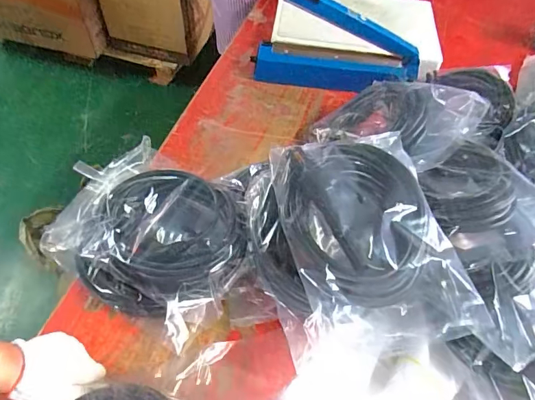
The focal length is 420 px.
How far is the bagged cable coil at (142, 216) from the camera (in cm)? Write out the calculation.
Edge pixels: (73, 166), (234, 276)
Actual size: about 33.7 cm
Size in the image = sqrt((234 - 73)^2 + (276 - 166)^2) = 195 px
Depth = focal length * actual size / size in the image = 420 * 33.7 / 195 = 72.6 cm
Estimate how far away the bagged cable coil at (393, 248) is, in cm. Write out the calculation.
Edge pixels: (337, 140), (410, 336)
Actual size: about 32.0 cm
Size in the image = sqrt((410 - 337)^2 + (336 - 140)^2) = 209 px
Depth = focal length * actual size / size in the image = 420 * 32.0 / 209 = 64.3 cm
